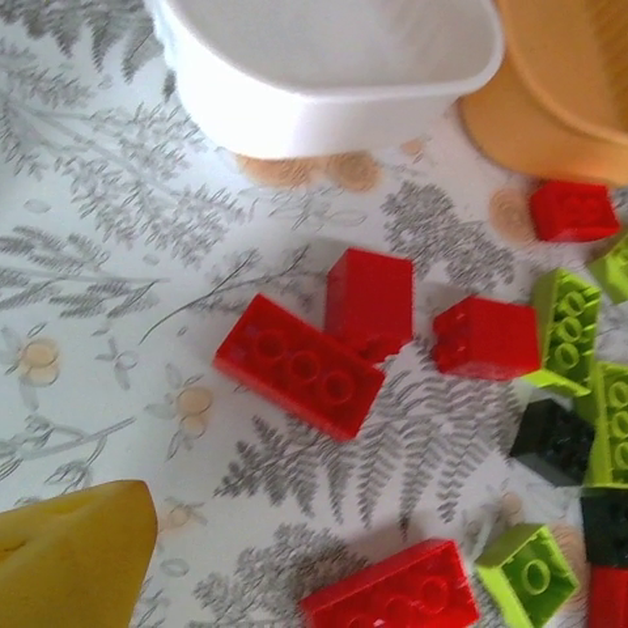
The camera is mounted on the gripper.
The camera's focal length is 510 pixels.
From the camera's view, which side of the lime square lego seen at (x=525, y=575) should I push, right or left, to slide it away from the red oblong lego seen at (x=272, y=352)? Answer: left
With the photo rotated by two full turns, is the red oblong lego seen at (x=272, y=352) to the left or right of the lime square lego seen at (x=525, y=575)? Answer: left
